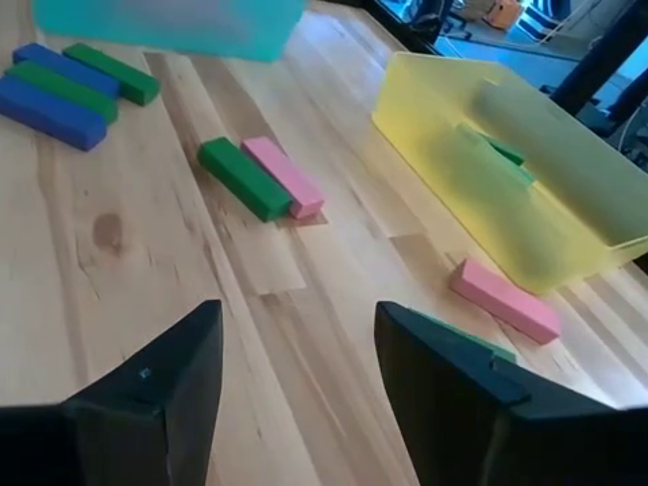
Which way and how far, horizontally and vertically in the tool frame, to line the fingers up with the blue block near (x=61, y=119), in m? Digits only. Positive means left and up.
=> (0.148, 0.031)
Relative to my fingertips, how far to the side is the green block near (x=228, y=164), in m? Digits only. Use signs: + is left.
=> 0.039
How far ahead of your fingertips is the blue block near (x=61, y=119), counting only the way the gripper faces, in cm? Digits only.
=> 20.2
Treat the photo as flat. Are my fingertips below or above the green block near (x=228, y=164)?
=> Below.
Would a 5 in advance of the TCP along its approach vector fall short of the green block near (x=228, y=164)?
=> Yes.
